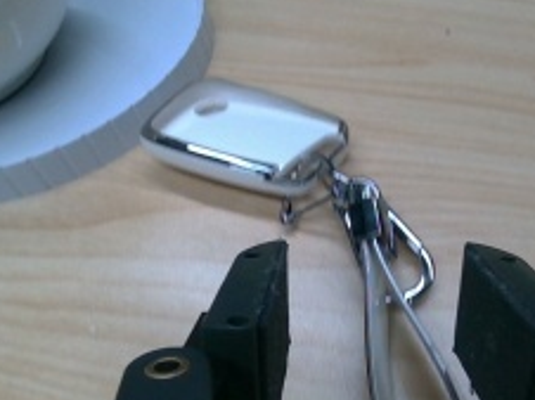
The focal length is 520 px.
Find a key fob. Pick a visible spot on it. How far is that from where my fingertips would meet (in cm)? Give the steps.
Where the fingertips would meet: pixel (373, 297), depth ≈ 11.2 cm
Key fob: pixel (230, 131), depth ≈ 17.6 cm
Ahead = object depth - fingertip depth = 17.6 - 11.2 = 6.4 cm
Right of the fingertips ≈ -4.4 cm
Down from the fingertips ≈ -5.3 cm
Total distance = sqrt(ahead^2 + right^2 + down^2) = sqrt(6.4^2 + (-4.4)^2 + (-5.3)^2) = 9.4 cm
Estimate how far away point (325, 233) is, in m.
0.17
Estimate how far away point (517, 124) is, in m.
0.19
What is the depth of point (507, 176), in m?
0.18
